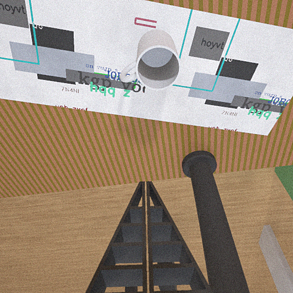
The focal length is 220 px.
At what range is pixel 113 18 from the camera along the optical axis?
0.384 m

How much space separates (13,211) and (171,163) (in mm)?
2062

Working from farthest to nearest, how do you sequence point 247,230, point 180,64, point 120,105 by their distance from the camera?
point 247,230, point 120,105, point 180,64

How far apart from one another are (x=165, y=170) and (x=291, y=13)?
0.425 metres

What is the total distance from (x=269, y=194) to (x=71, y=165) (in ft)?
6.161

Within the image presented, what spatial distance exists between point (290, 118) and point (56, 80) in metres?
0.522

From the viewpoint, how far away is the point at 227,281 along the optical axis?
316mm

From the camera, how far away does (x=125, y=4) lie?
1.217 ft

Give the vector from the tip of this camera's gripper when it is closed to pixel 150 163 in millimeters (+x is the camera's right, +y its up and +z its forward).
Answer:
(11, -19, 467)

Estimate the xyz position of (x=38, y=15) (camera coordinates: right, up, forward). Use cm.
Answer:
(-18.4, 22.3, 38.0)

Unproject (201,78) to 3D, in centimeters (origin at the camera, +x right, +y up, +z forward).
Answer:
(11.1, 13.8, 45.1)

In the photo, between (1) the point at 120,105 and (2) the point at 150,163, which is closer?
(1) the point at 120,105

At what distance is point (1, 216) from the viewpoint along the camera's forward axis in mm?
2143

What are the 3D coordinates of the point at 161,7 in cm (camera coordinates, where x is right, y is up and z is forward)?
(2.4, 23.3, 37.3)

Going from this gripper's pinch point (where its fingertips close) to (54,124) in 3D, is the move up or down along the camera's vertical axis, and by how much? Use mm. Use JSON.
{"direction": "up", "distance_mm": 76}

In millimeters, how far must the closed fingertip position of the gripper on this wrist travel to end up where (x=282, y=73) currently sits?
446

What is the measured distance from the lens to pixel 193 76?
17.71 inches

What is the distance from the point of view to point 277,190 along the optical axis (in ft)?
6.245

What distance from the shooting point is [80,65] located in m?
0.435

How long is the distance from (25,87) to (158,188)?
153.4cm

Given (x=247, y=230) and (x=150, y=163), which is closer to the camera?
(x=150, y=163)

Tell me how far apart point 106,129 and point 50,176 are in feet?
0.800

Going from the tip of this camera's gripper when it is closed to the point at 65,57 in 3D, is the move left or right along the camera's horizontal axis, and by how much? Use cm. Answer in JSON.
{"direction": "left", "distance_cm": 15.3}

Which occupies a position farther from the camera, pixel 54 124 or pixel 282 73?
pixel 54 124

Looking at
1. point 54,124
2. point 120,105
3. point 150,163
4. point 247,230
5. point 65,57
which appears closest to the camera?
point 65,57

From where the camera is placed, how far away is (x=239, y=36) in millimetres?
401

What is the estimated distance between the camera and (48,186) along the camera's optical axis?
0.664 meters
